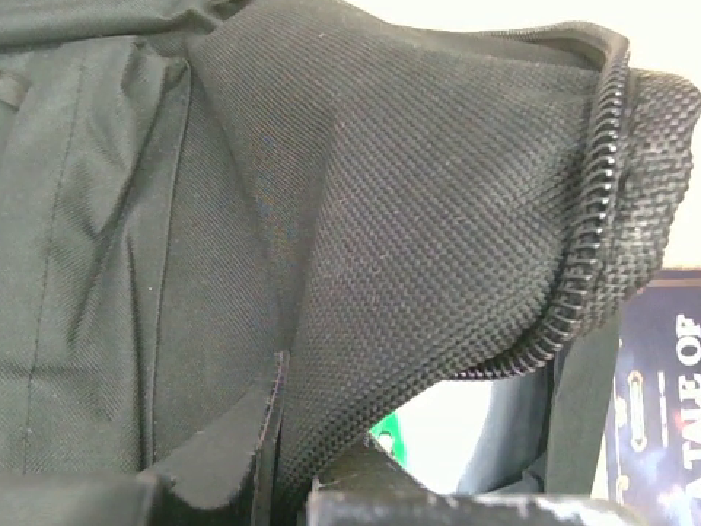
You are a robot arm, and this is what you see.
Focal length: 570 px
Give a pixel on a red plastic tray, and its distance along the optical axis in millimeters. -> This photo doesn't show any red plastic tray.
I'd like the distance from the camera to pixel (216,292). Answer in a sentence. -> The camera sees pixel (216,292) at a depth of 237 millimeters.
